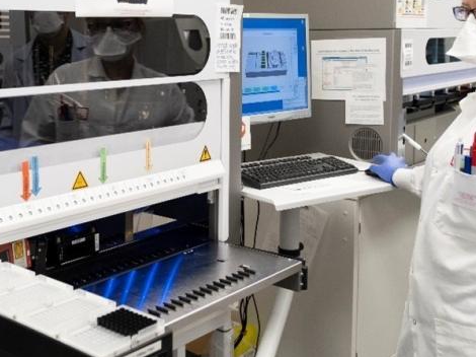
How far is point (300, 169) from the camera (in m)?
2.10
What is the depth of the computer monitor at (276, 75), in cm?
222.5
